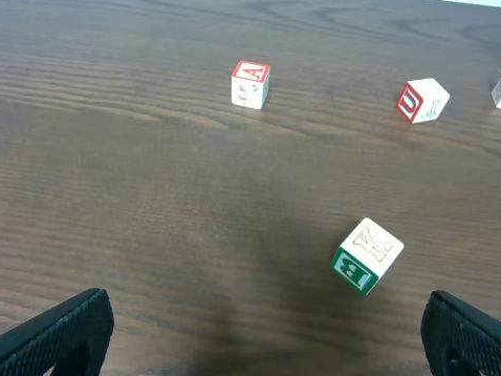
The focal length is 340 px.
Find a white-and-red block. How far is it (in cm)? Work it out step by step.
Pixel: (423, 98)
Edges: (406, 84), (437, 115)
Size in the image = sqrt((437 - 406)^2 + (115 - 84)^2) = 44 px
Actual size: about 4.4 cm
Depth = focal length * actual size / size in the image = 340 * 4.4 / 44 = 34.0 cm
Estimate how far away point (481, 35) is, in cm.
46.6
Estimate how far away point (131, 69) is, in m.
0.351
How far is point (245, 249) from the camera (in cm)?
23.4
